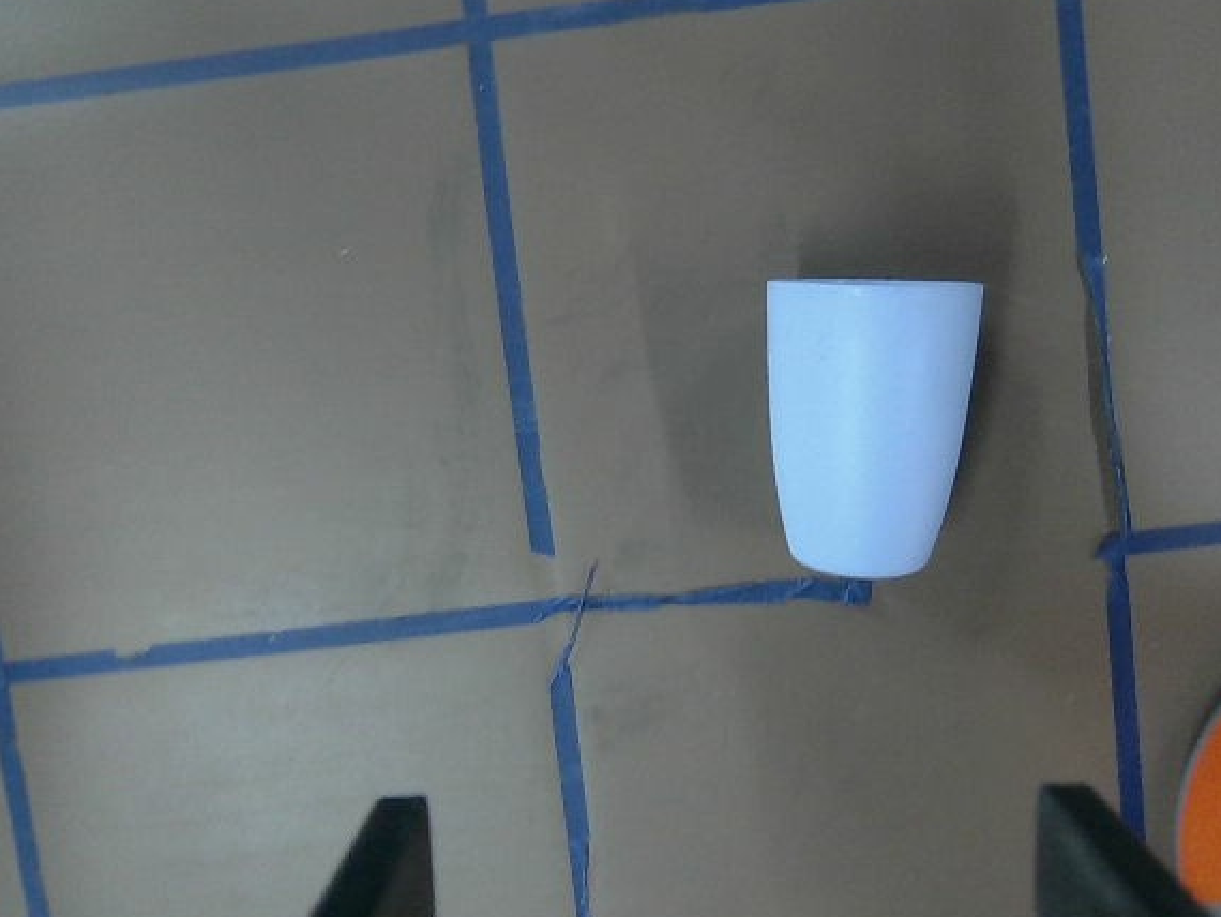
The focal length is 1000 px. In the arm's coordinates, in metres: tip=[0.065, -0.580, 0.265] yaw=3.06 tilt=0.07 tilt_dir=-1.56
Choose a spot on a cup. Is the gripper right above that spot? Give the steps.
Cup: pixel (870, 356)
Spot straight below the gripper: (692, 573)
Offset right in the image ~ 0.061 m
Offset up in the image ~ 0.085 m
Image right, in the arm's axes = (cos(yaw), sin(yaw)) = (cos(3.06), sin(3.06)) = (-0.997, 0.082)
Image up, in the arm's axes = (-sin(yaw), cos(yaw)) = (-0.082, -0.997)
Move = offset right * image right + offset up * image up = 0.061 * (-0.997, 0.082) + 0.085 * (-0.082, -0.997) = (-0.068, -0.080) m
New position = tip + move = (0.065, -0.580) + (-0.068, -0.080) = (-0.003, -0.660) m
Distance to move = sqrt((-0.068)**2 + (-0.080)**2) = 0.105 m
Lined up (within 0.02 m)? 0.105 >= 0.02, so no
